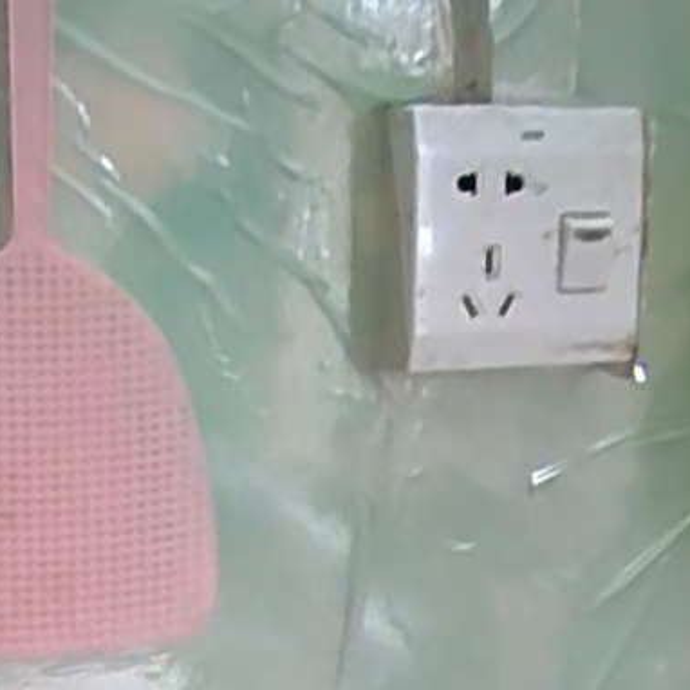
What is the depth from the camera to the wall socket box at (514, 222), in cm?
42.4
